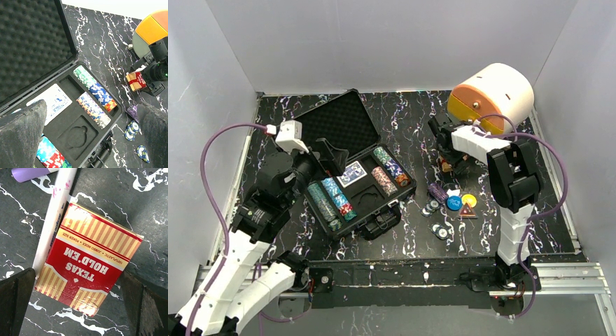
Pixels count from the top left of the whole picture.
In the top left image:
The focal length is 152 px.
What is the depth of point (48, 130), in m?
0.346
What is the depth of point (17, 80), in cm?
35.6
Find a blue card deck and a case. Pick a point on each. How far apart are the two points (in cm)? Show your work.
Blue card deck: at (49, 101), depth ≈ 36.7 cm
Case: at (10, 52), depth ≈ 33.9 cm
Difference across the image ≈ 13.8 cm
Depth difference = 36.7 − 33.9 = 2.8 cm
Straight-line distance = √(difference across the image² + depth difference²) = √(13.8² + 2.8²) = 14.1 cm
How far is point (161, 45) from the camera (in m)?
0.394
